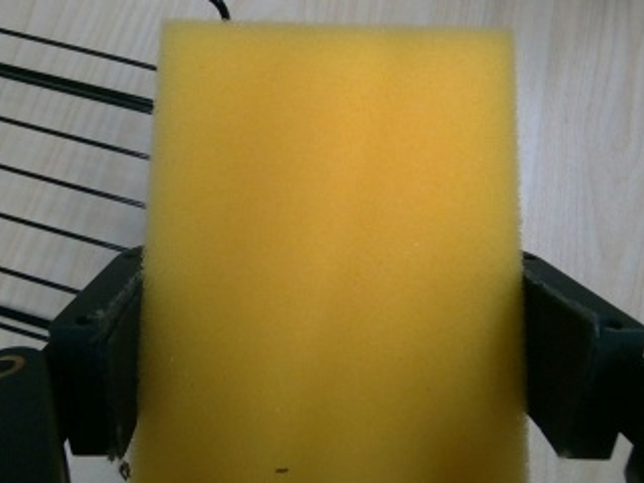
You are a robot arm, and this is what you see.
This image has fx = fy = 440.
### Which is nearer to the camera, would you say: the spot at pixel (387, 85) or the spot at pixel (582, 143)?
spot at pixel (387, 85)

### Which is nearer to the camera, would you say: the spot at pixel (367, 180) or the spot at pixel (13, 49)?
spot at pixel (367, 180)

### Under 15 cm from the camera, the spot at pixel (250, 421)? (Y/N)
Y

